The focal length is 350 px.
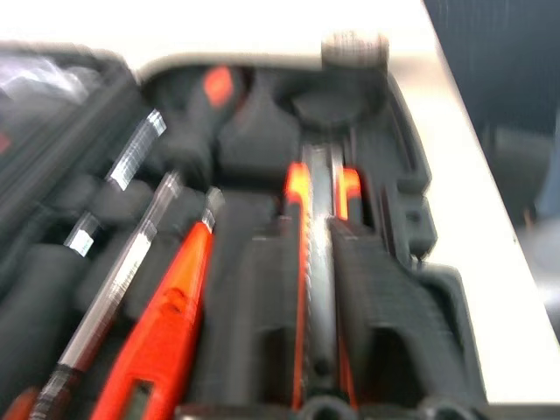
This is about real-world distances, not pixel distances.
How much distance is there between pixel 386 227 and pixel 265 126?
0.066m

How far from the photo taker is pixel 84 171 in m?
0.121

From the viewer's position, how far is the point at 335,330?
7.4 cm

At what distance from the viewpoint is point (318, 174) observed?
0.394ft

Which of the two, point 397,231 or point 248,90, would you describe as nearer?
point 397,231

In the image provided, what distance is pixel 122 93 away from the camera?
155 mm

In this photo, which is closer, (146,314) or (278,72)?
(146,314)

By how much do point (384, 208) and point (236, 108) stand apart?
0.082 meters

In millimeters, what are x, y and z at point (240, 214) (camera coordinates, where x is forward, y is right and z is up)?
(109, -12, -1)

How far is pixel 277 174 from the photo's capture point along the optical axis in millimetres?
124

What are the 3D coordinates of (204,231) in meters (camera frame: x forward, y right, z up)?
(0.102, -0.022, -0.006)

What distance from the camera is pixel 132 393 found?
63 millimetres

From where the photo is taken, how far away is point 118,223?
109 millimetres

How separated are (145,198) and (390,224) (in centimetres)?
7.9

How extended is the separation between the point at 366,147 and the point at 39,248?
0.120 metres

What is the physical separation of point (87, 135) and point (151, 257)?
64 mm

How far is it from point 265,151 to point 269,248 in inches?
2.45

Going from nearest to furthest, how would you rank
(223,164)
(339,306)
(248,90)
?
(339,306) < (223,164) < (248,90)

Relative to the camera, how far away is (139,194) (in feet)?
0.385

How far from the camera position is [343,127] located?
14.3 centimetres

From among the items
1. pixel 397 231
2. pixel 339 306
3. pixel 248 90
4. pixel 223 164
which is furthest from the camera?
pixel 248 90

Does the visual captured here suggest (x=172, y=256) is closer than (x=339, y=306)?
No

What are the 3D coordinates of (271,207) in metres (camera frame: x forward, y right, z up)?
(0.110, -0.002, 0.001)
